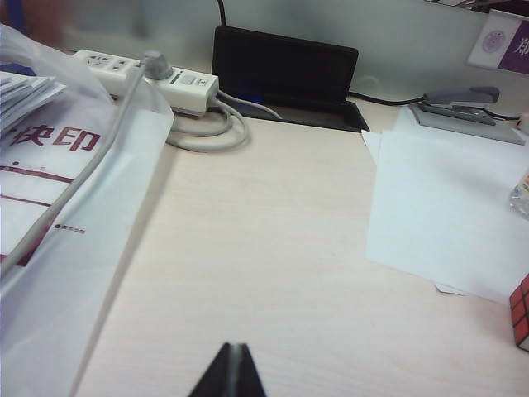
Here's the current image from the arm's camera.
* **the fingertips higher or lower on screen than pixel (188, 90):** lower
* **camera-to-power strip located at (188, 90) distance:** 47.4 cm
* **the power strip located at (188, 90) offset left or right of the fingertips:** 10.0 cm to the left
